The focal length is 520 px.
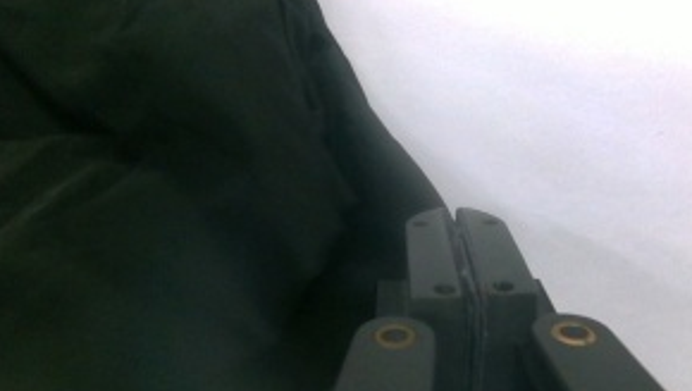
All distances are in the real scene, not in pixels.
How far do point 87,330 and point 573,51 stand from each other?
0.479ft

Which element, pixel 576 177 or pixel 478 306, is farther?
pixel 576 177

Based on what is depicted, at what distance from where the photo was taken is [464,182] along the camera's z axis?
134 mm

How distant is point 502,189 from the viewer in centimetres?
13.1

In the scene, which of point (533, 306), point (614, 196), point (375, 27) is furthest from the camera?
point (375, 27)

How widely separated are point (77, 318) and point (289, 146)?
0.065 m

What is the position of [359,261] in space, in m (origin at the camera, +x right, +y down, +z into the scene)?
(0.004, 0.018, 0.138)

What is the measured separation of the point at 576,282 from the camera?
0.381 feet

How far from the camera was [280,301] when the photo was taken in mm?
133

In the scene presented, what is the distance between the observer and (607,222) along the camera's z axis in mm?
121

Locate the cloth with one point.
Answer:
(115, 175)

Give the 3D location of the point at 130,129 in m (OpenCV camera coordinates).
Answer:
(-0.058, -0.018, 0.150)

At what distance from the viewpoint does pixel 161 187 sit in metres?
0.139

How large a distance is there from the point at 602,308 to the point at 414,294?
62 mm

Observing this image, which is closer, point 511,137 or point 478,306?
point 478,306

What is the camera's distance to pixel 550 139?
136 mm

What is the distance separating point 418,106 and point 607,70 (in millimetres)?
56

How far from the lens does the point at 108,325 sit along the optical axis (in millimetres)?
117
